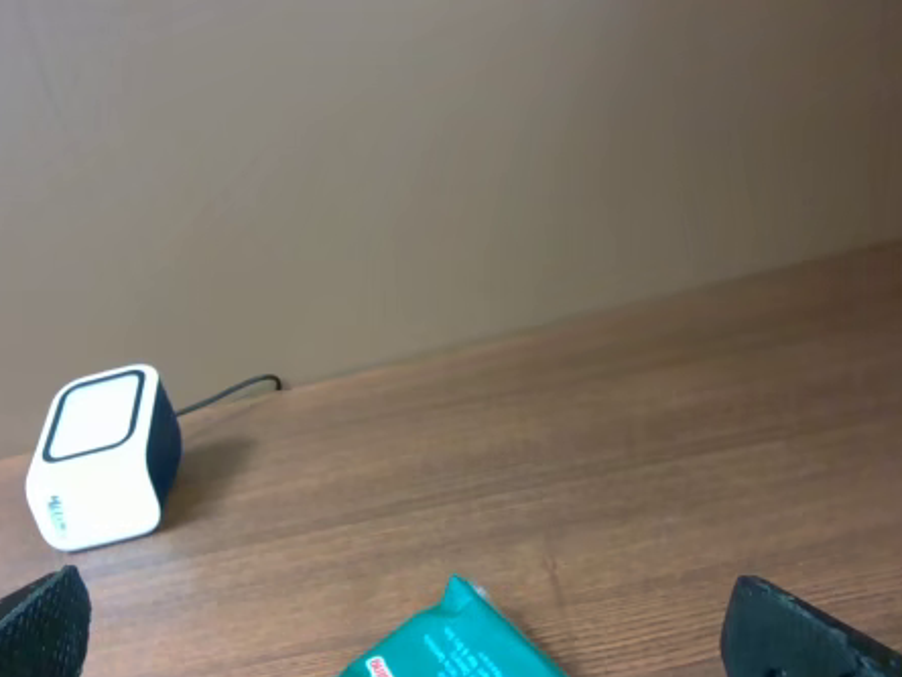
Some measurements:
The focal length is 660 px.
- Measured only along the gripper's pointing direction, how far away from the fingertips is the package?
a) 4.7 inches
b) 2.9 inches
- a
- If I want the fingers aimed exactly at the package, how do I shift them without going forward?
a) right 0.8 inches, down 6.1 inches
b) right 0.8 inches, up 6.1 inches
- a
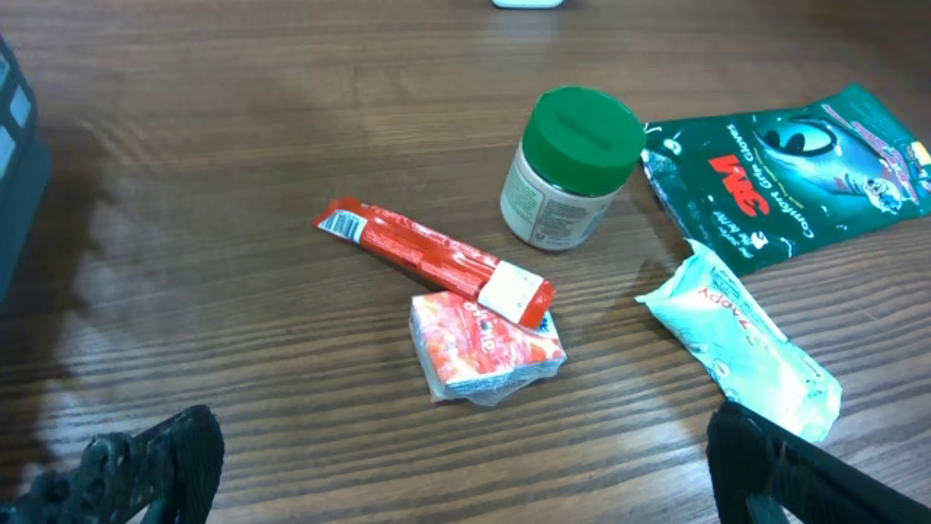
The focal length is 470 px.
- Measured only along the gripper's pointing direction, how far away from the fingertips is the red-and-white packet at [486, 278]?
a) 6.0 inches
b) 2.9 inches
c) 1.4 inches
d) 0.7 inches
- a
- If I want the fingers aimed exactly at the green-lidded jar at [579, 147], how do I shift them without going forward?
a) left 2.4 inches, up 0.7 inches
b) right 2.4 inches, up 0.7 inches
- b
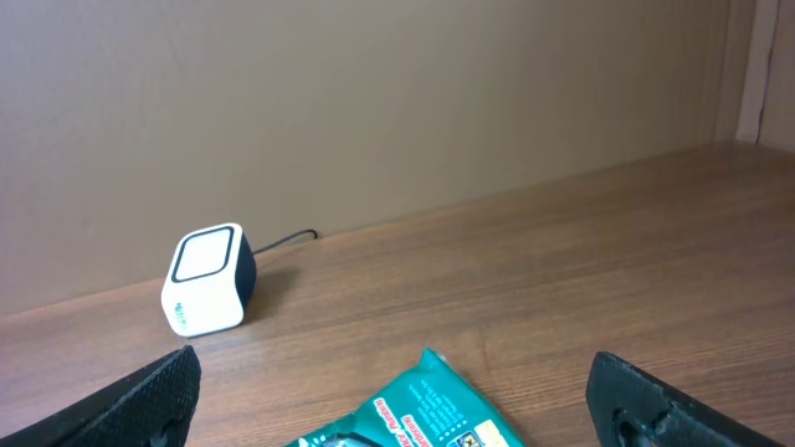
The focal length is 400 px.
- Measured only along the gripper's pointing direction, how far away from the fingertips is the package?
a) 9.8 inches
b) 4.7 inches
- b
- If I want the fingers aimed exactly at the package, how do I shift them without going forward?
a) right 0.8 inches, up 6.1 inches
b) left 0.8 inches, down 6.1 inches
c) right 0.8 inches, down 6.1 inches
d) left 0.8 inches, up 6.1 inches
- c
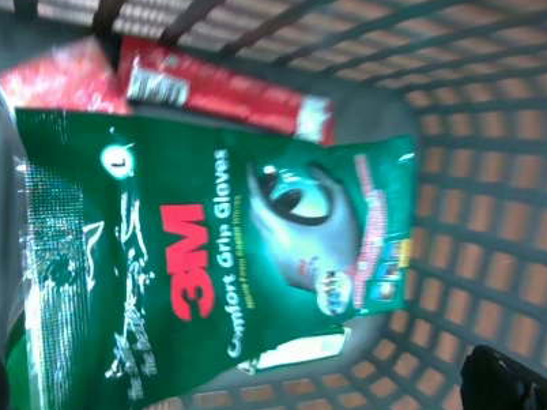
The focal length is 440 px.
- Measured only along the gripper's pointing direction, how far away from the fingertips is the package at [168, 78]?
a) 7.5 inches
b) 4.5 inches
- a
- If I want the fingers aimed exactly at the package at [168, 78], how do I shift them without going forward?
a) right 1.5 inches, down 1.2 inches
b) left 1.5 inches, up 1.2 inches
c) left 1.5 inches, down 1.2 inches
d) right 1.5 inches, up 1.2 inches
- b
